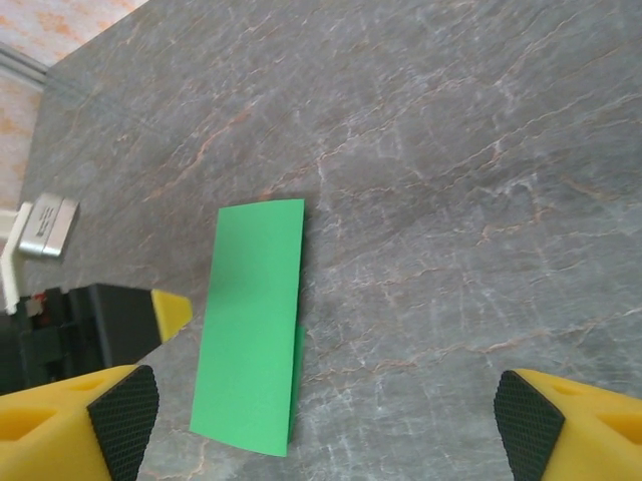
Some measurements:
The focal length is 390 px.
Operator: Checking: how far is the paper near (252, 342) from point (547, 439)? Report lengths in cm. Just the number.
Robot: 26.3
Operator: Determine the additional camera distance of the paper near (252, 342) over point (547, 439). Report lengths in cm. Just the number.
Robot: 23.9
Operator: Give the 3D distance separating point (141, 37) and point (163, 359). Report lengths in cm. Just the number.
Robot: 44.4
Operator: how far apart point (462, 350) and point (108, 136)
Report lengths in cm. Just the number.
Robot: 52.5
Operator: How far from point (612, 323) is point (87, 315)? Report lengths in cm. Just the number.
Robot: 29.7
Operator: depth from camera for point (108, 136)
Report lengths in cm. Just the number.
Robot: 53.5
